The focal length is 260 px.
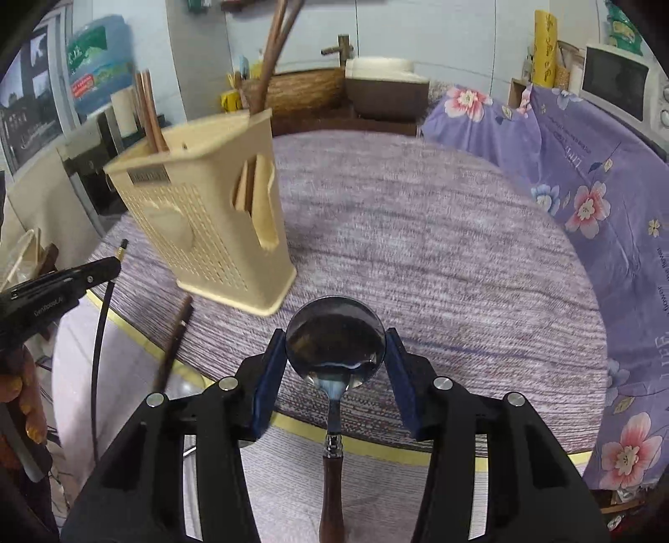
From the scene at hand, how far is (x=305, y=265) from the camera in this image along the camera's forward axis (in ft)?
0.846

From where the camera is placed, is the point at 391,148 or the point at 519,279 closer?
the point at 519,279

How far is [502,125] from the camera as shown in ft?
1.681

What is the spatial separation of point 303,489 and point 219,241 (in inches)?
6.94

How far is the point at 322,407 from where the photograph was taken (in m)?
0.164

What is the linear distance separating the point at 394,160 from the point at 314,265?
0.269m

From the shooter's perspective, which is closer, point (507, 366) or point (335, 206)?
point (507, 366)

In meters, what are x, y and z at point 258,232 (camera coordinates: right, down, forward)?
(-0.054, -0.026, 0.175)

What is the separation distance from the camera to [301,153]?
1.489ft

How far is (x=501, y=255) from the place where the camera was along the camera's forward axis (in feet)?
0.808

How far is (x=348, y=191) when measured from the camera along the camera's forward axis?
34.8 centimetres

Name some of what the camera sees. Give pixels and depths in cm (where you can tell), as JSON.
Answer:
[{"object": "wooden-handled spoon", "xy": [335, 347], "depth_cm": 10.0}, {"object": "striped purple tablecloth", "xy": [439, 251], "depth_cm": 25.8}, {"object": "purple floral cloth", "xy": [586, 176]}]

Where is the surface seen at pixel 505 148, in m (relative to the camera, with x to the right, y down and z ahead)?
(0.467, -0.333, 0.532)

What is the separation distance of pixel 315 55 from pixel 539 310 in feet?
3.862

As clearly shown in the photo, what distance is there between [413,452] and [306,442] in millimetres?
73

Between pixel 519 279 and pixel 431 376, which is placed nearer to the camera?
pixel 431 376

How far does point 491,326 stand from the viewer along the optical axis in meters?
0.191

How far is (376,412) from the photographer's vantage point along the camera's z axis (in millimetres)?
159
